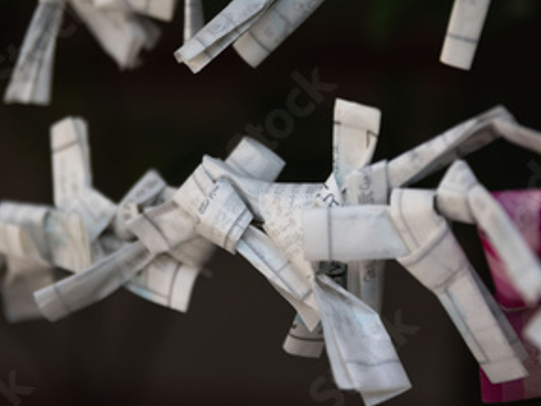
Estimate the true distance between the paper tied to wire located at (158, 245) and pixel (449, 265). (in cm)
~11.8 cm
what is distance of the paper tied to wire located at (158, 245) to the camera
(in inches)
~20.2 in
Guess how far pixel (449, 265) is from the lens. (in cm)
~43.3 cm
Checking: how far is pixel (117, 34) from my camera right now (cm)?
~56.5 cm
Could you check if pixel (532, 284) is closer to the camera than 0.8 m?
Yes
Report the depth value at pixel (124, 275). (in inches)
~20.8 in
